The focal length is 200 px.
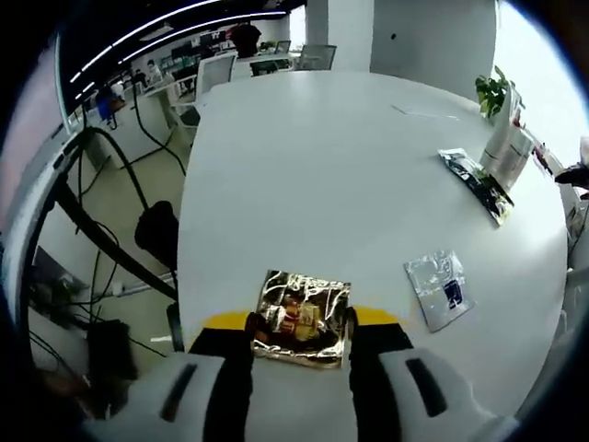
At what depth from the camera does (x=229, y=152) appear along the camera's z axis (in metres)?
0.252

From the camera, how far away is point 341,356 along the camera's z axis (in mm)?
102

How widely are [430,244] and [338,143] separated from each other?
0.181 m

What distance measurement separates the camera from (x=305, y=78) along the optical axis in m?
0.565

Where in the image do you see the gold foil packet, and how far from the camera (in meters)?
(303, 319), 0.119 meters

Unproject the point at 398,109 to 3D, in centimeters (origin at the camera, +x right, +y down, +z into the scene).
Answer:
(24.6, -27.5, 37.3)

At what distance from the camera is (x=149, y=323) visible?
742 mm

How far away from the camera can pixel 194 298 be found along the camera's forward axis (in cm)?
13.0

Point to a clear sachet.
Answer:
(439, 290)

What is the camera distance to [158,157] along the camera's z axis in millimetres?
1767

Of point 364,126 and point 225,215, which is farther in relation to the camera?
point 364,126

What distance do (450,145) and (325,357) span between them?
406 millimetres

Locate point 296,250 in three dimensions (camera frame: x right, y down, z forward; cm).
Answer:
(-0.1, 2.3, 15.5)

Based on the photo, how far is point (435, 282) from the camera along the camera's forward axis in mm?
127

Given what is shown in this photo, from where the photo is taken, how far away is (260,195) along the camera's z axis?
0.195 meters

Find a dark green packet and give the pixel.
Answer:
[477, 184]

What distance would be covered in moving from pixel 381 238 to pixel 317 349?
0.104m

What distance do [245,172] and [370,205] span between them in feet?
0.477

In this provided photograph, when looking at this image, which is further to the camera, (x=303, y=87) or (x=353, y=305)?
(x=303, y=87)
